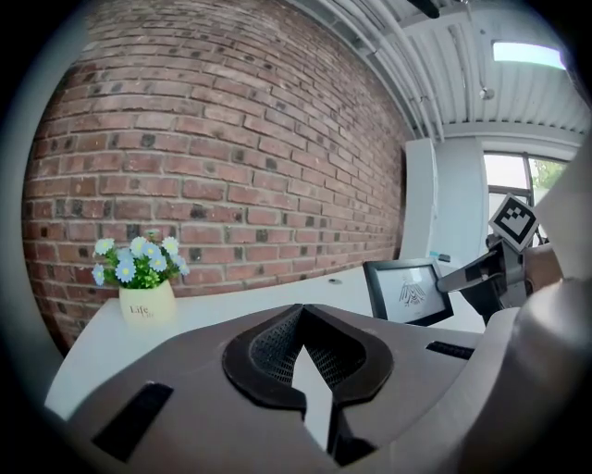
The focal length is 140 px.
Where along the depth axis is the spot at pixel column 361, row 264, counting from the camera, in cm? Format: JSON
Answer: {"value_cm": 83.3}
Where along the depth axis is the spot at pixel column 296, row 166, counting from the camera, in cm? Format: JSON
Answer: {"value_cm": 46.5}
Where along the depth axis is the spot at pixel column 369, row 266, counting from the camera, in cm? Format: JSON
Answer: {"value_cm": 19.0}
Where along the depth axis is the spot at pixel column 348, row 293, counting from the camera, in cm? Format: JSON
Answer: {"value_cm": 44.3}
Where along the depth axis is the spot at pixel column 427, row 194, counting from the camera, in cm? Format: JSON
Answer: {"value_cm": 93.7}
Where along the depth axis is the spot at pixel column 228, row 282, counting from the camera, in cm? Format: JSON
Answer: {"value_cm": 38.7}
